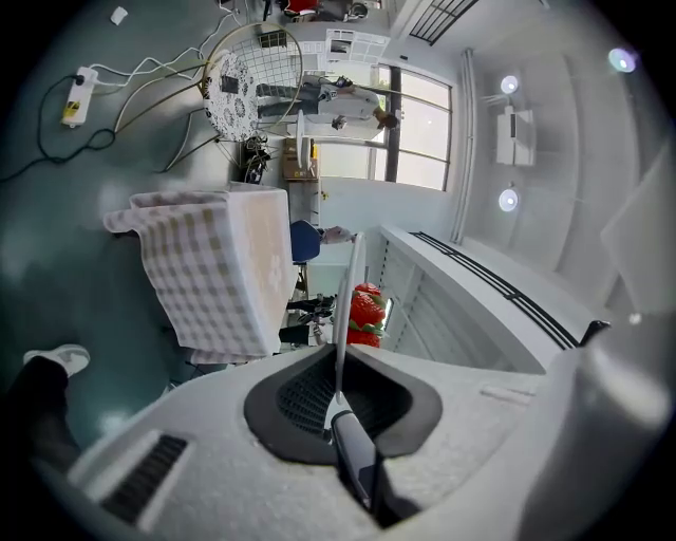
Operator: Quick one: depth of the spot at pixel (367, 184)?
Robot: Approximately 3.67m.
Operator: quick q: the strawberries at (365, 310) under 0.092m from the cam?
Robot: no
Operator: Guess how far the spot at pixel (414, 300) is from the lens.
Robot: Depth: 2.97m.
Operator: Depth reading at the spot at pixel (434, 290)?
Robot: 2.43m or so.
